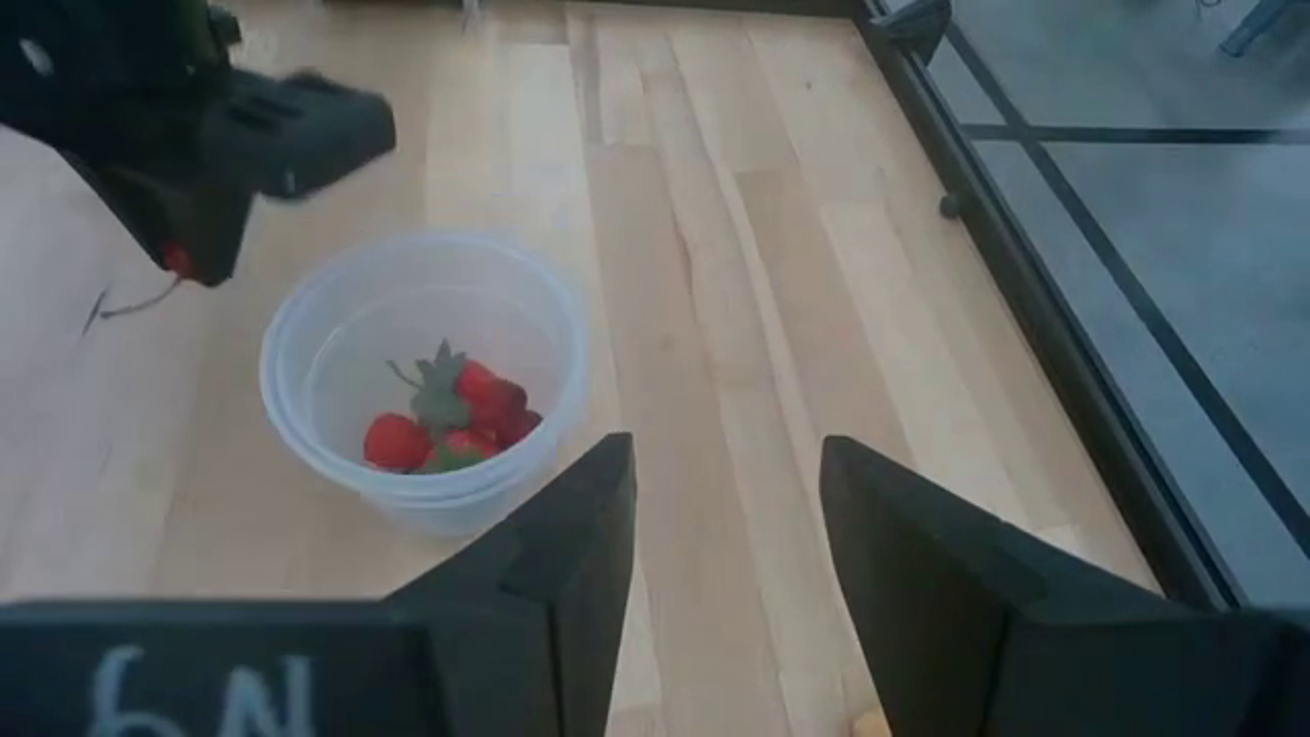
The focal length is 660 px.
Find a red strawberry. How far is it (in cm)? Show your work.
Position in the image: (398, 443)
Edges: (366, 433), (426, 453)
Size in pixels = sqrt((426 - 366)^2 + (453 - 433)^2) = 63 px
Real size ≈ 2.6 cm
Distance from the camera = focal length * real size / size in pixels = 660 * 2.6 / 63 = 27.2 cm
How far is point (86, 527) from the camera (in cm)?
25.6
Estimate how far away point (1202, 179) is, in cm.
211.6
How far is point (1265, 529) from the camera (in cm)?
140.8
